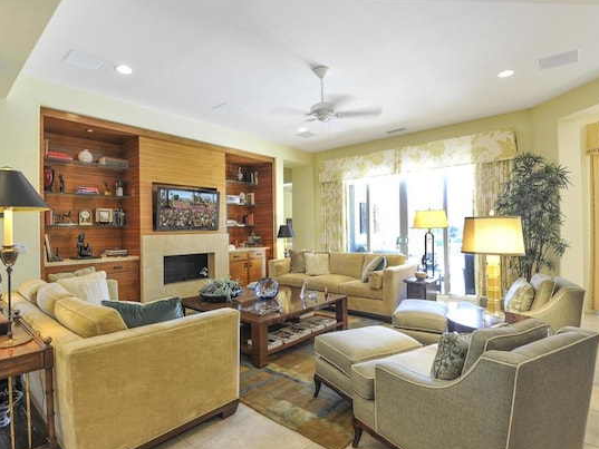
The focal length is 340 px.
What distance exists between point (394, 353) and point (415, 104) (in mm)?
3816

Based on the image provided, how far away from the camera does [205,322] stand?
7.15 feet

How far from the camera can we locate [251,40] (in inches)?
126

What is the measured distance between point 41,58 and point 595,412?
18.8 ft

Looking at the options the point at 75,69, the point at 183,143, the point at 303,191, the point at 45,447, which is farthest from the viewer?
the point at 303,191

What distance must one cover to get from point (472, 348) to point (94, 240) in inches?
209

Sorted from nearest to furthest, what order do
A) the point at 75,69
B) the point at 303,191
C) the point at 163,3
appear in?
the point at 163,3 < the point at 75,69 < the point at 303,191

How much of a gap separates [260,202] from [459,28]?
5061 mm

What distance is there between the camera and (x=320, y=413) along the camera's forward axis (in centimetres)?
241

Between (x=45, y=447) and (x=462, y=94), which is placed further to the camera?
(x=462, y=94)

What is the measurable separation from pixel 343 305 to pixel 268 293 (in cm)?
98

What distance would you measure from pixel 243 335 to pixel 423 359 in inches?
77.4

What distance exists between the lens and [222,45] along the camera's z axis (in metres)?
3.27

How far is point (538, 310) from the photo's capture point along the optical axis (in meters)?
2.83

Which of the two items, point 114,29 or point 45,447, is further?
point 114,29

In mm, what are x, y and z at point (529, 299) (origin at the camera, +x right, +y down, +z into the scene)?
(1922, 629, 2967)

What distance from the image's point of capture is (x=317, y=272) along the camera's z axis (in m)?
6.12

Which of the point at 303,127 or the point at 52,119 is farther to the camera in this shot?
the point at 303,127

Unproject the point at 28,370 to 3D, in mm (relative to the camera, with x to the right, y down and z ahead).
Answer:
(-1380, 743, 1667)

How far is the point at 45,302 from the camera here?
2253 millimetres

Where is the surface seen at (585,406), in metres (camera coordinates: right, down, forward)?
(1.37, 0.87, 1.71)

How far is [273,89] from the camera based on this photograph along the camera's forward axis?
434 centimetres

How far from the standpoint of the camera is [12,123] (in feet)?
12.3
